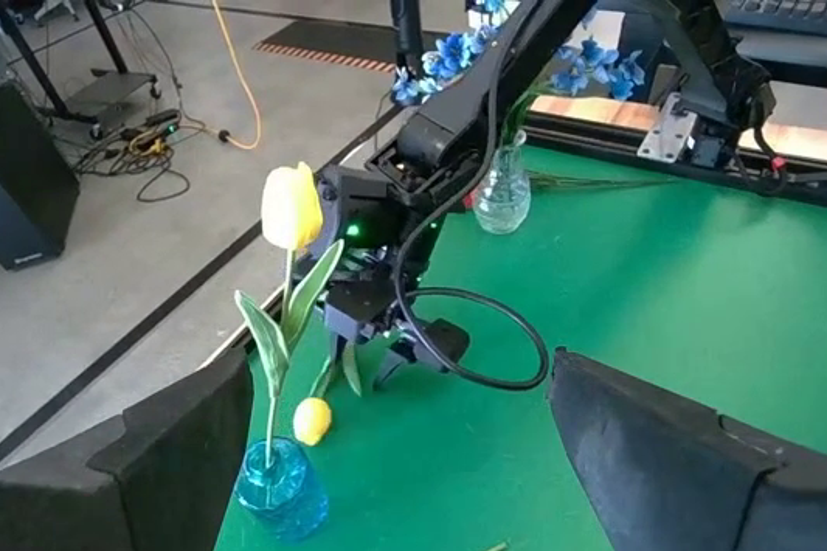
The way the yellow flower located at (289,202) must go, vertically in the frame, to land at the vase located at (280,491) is down.
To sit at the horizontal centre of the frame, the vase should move right.
